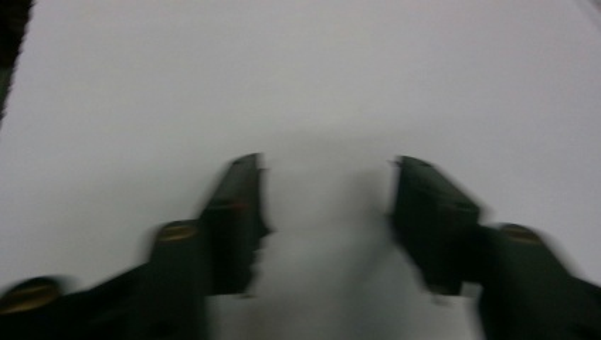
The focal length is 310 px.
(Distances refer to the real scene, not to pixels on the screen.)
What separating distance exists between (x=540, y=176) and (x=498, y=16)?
9.7cm

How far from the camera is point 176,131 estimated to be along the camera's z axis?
13.3 centimetres

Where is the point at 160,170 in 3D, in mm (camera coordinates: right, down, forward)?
(-56, 0, 123)

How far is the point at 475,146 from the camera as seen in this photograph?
0.443 ft

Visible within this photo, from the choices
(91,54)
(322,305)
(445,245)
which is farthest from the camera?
(91,54)

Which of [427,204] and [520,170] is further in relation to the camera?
[520,170]

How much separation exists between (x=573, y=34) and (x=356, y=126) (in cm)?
13.7

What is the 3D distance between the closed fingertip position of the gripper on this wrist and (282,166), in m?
0.025

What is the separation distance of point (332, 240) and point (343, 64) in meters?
0.088

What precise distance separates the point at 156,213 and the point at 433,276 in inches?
3.77

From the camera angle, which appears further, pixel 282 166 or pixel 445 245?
pixel 282 166

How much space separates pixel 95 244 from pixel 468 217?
0.119m

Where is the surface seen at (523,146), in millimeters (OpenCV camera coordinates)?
(99, -11, 135)

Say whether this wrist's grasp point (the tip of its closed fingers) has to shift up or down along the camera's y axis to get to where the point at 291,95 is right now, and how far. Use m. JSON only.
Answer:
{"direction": "up", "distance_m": 0.043}

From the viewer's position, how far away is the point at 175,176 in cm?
12.2

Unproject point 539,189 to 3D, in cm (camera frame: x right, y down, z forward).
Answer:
(9.9, 0.8, 12.7)

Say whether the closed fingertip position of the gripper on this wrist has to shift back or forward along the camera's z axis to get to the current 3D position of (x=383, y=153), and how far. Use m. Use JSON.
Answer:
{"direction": "forward", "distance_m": 0.020}

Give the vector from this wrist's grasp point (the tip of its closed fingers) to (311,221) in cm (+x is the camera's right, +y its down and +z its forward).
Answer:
(-0.5, 1.3, 0.6)

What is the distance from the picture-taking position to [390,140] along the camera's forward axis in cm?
13.5

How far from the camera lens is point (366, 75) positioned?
0.151 metres

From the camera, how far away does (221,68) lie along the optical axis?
15.0 centimetres

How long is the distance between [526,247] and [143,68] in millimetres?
163

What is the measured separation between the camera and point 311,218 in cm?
12.0

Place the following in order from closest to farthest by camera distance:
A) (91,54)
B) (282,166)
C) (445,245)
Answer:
1. (445,245)
2. (282,166)
3. (91,54)

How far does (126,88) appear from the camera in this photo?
14.4 centimetres

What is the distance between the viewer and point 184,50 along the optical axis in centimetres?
15.2

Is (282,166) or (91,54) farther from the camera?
(91,54)
